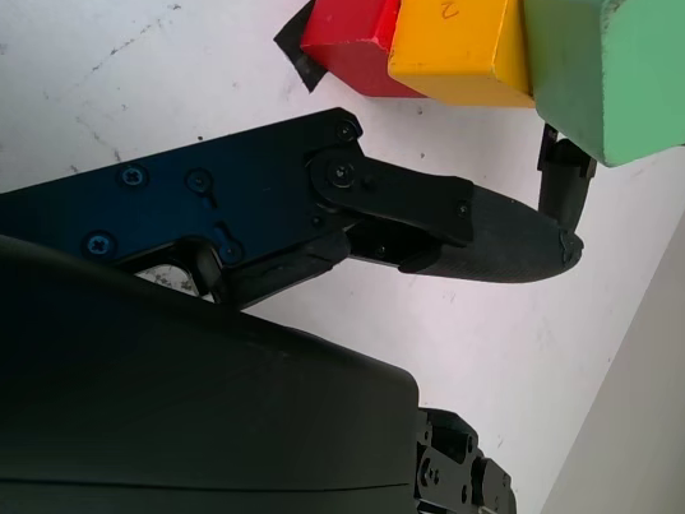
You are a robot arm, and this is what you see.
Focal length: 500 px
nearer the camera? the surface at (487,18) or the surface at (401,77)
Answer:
the surface at (487,18)
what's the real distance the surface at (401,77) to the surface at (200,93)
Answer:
approximately 7.8 cm
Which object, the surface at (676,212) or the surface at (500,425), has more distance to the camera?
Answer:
the surface at (676,212)
